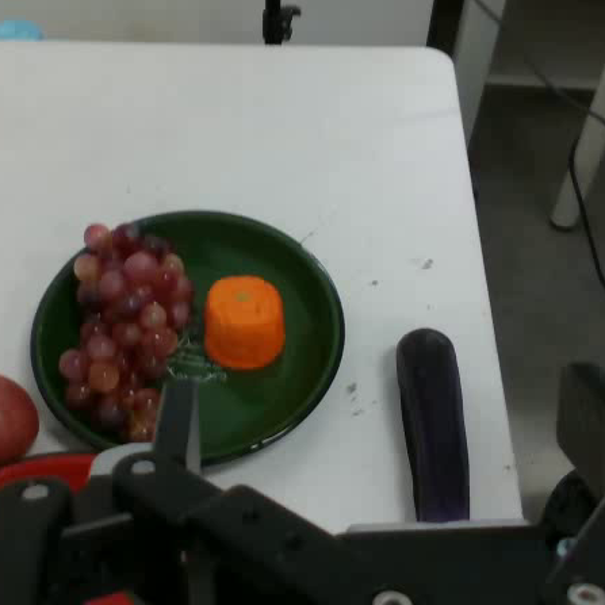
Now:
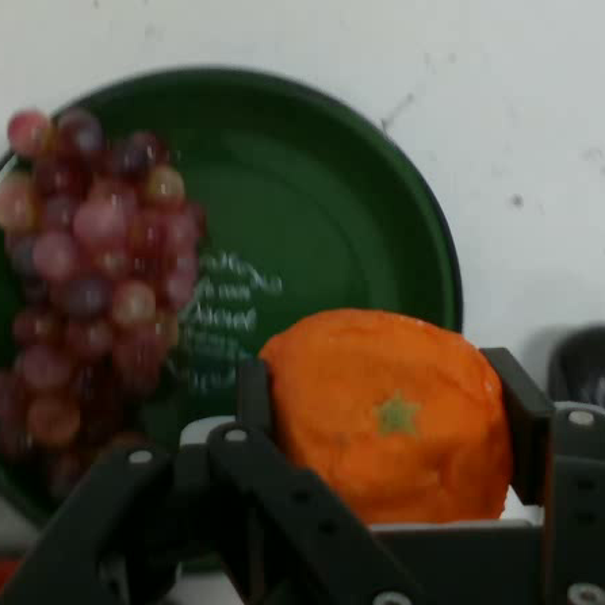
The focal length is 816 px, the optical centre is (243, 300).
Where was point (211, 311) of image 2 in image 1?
[197, 343]
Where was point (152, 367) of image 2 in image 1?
[162, 356]
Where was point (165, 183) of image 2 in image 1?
[173, 262]
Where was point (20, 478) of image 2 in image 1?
[80, 417]
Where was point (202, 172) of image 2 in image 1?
[191, 269]
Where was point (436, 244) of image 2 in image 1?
[327, 292]
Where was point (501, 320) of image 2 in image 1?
[369, 343]
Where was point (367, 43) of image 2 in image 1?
[287, 209]
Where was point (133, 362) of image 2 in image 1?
[152, 347]
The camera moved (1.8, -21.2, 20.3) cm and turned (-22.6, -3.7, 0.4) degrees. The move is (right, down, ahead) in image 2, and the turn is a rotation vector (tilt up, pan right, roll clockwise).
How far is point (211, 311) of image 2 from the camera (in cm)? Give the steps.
Same point in image 1: (197, 343)
Lens distortion: small
With the camera's turn undone = (197, 343) rotated by (22.6, 3.7, -0.4) degrees = (248, 10)
Parallax in y = 10 - 311 = -301 px
Pixels from centre = 10 - 300 = -290 px
Depth = (focal length · move down - pixels from centre · move ahead) / parallax = (816 · (-21.2) - (-290) · 20.3) / (-301) = (-17299.2 - (-5887)) / (-301) = -11412.2 / (-301) = 37.9 cm
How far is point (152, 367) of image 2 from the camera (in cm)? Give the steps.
Same point in image 1: (162, 356)
Lens distortion: small
With the camera's turn undone = (162, 356) rotated by (22.6, 3.7, -0.4) degrees = (212, 25)
Parallax in y = 25 - 367 = -342 px
Pixels from centre = 25 - 300 = -275 px
Depth = (focal length · move down - pixels from centre · move ahead) / parallax = (816 · (-21.2) - (-275) · 20.3) / (-342) = (-17299.2 - (-5582.5)) / (-342) = -11716.7 / (-342) = 34.3 cm
